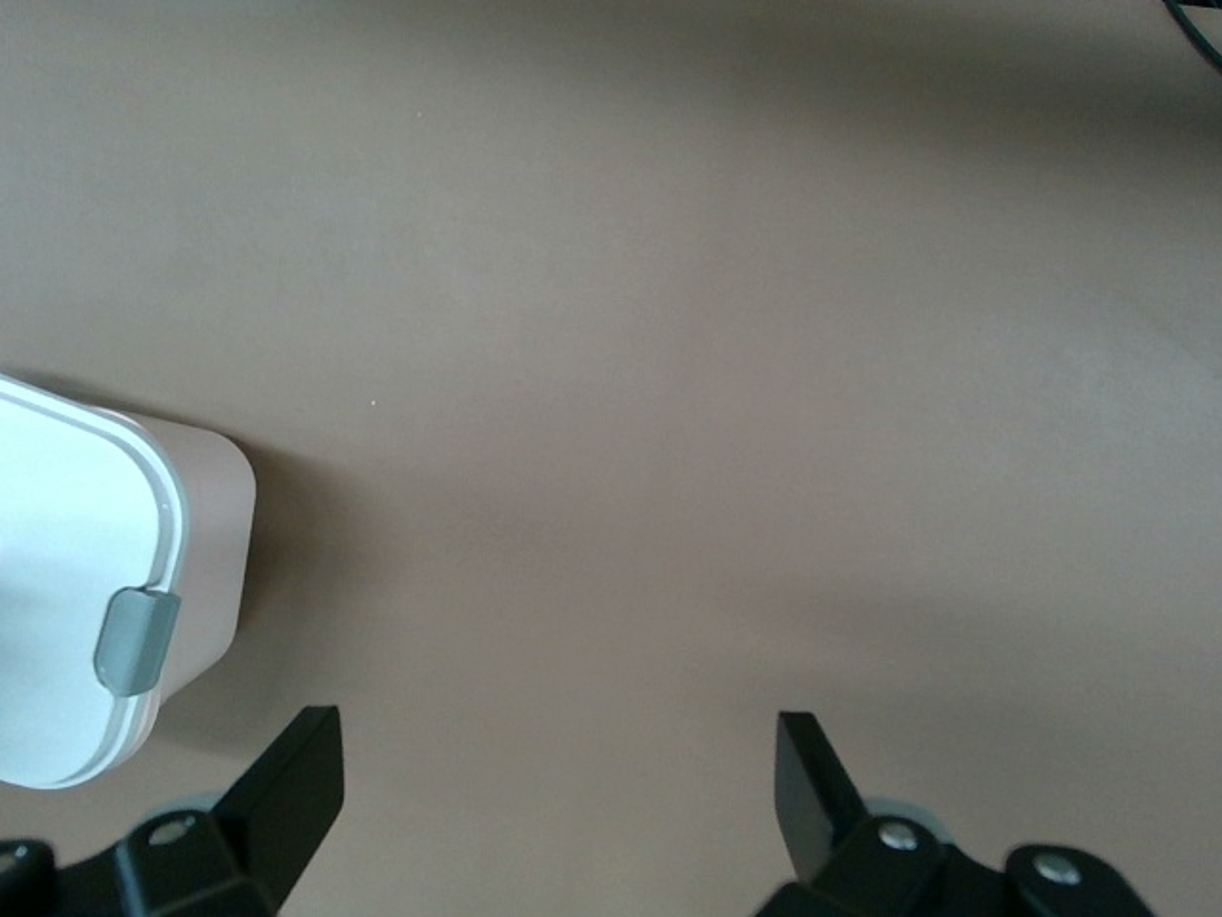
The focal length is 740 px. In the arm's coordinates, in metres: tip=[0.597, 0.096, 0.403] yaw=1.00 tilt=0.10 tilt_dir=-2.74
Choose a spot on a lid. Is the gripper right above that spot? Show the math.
Lid: at (90, 491)
Going straight down, the gripper lands at: (642, 508)
Error right in the image ≈ -0.320 m
Error up in the image ≈ 0.031 m
Image right, in the arm's axes = (cos(yaw), sin(yaw)) = (cos(1.00), sin(1.00)) = (0.540, 0.841)
Image up, in the arm's axes = (-sin(yaw), cos(yaw)) = (-0.841, 0.540)
Move = error right × image right + error up × image up = -0.320 × (0.540, 0.841) + 0.031 × (-0.841, 0.540) = (-0.199, -0.252) m
Goal = tip + move = (0.597, 0.096) + (-0.199, -0.252) = (0.398, -0.156) m
Distance to move = √((-0.199)² + (-0.252)²) = 0.321 m
Lined up (within 0.02 m)? 0.321 ≥ 0.02, so no
